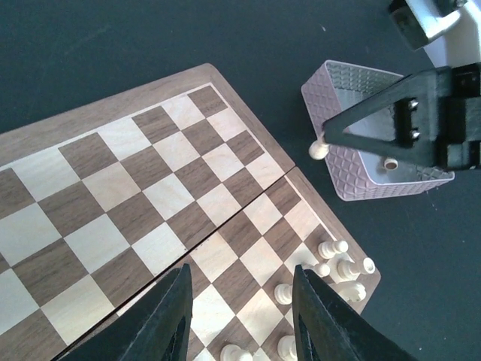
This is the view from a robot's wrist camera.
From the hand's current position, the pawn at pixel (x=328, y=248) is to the right.
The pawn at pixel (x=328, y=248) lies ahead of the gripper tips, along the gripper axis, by 6 inches.
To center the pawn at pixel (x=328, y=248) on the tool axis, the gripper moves 3 inches to the right and 4 inches down.
